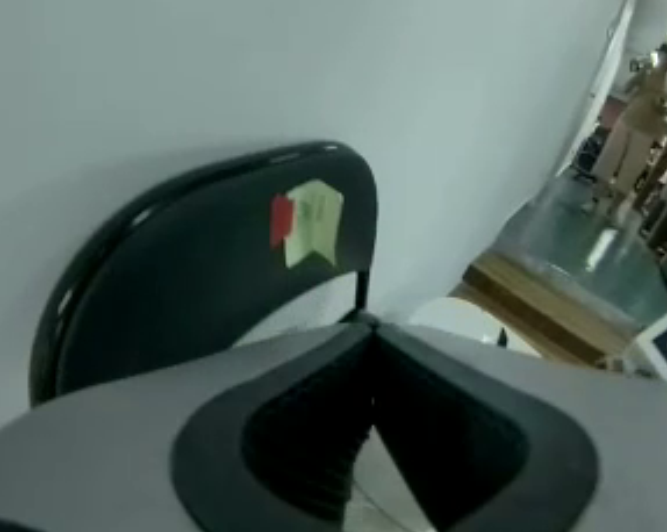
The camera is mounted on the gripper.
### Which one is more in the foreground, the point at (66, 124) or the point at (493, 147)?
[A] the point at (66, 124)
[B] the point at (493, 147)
A

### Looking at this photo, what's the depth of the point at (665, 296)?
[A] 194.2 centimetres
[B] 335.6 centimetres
A

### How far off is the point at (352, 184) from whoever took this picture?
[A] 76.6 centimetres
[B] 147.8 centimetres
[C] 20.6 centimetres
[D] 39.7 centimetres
D

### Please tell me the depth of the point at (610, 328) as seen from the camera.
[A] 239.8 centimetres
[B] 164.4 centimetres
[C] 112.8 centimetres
B

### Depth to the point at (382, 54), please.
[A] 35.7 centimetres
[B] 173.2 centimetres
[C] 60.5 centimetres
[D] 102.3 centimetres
A

